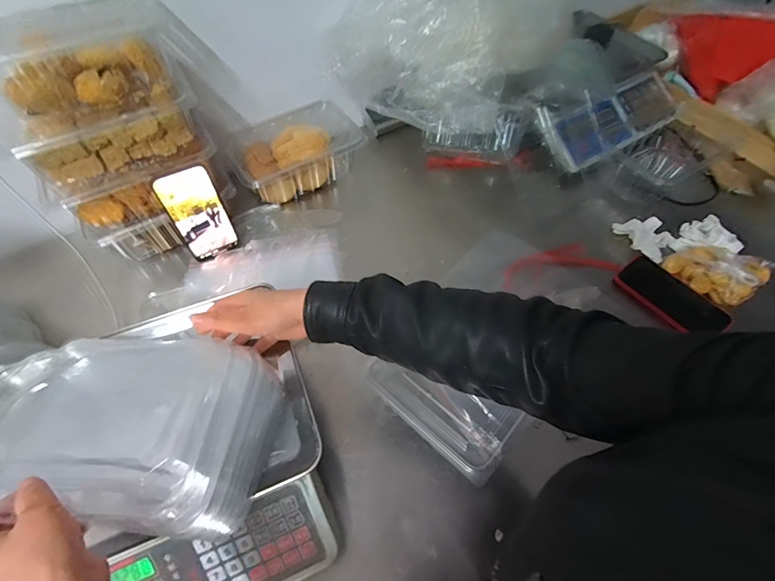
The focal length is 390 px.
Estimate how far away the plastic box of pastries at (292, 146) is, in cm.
75.2
